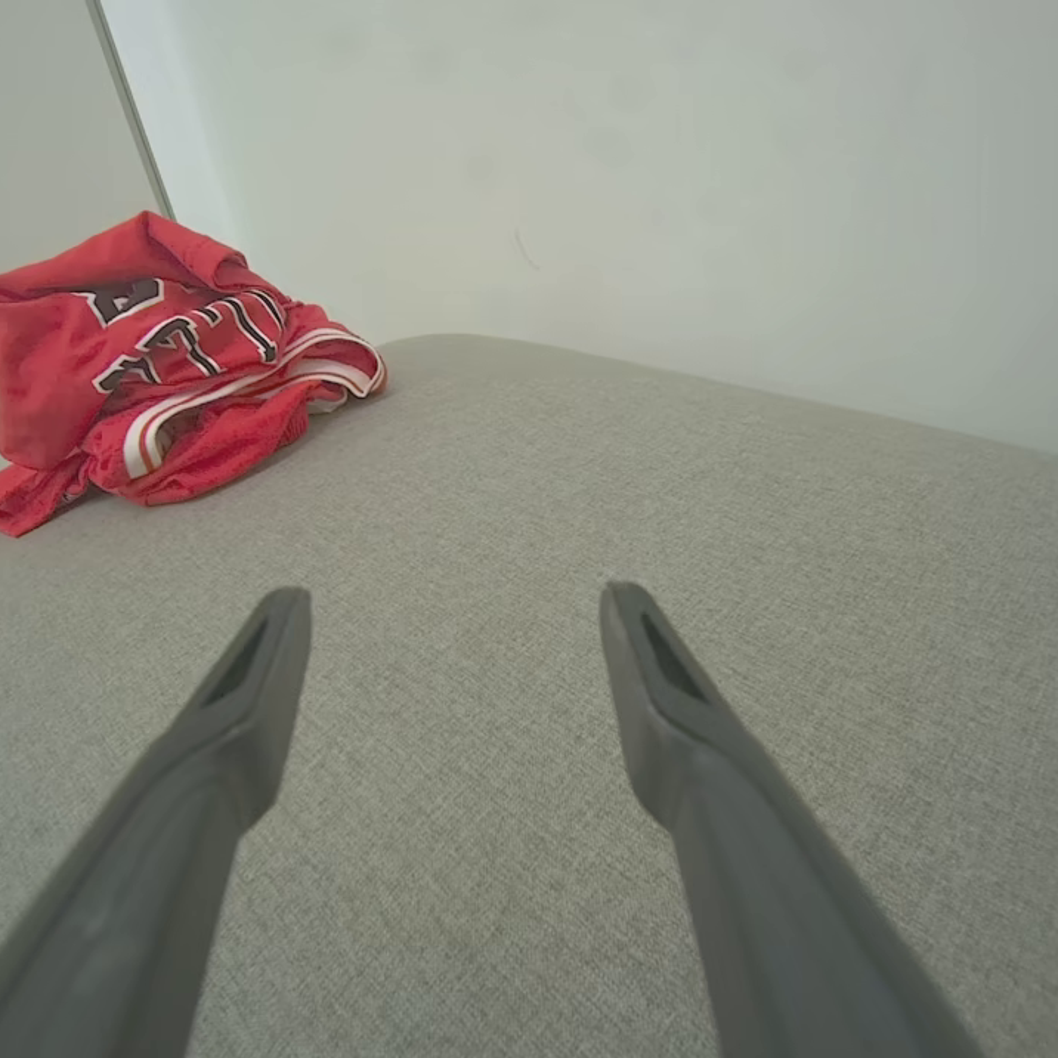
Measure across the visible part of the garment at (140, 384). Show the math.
Actual span ≈ 14.0 cm
Edges: (82, 244), (187, 498)
Apparent span = √((187 - 82)² + (498 - 244)²) = 275 px
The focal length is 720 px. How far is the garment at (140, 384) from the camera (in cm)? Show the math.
Distance from the camera = focal length × actual span / apparent span = 720 × 14.0 / 275 = 36.7 cm
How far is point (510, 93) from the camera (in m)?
0.601
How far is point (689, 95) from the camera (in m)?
0.502
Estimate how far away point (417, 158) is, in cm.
70.5
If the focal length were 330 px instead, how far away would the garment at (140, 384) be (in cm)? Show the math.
Distance from the camera = focal length × actual span / apparent span = 330 × 14.0 / 275 = 16.8 cm
